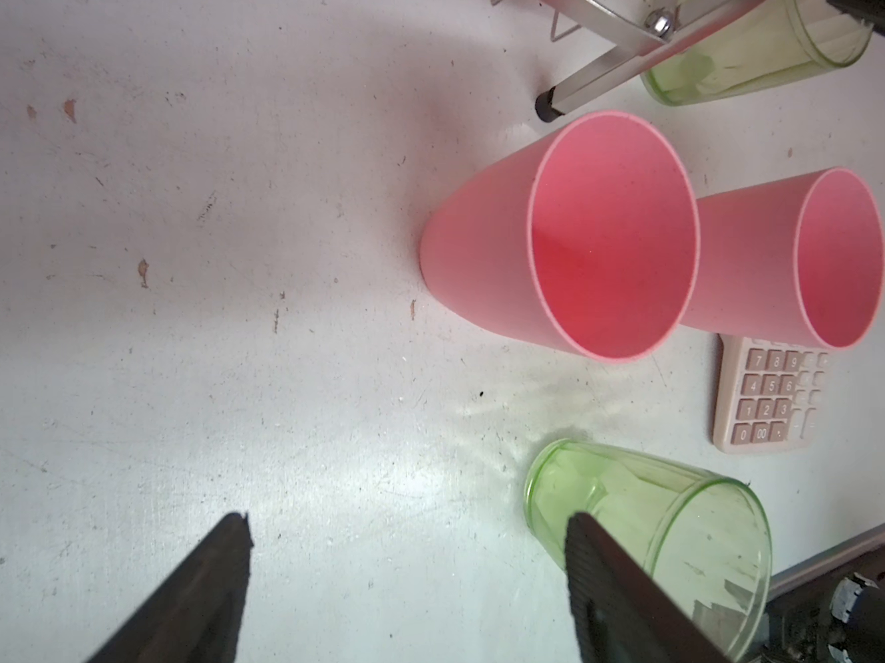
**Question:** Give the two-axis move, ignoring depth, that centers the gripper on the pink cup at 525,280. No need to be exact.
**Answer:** right 4 centimeters, up 3 centimeters

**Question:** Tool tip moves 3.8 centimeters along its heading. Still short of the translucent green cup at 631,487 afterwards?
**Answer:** yes

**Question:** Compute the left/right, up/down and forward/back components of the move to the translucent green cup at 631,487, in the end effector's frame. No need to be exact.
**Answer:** right 10 centimeters, down 8 centimeters, forward 8 centimeters

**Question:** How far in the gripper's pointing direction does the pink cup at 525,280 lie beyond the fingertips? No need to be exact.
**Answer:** 6 centimeters

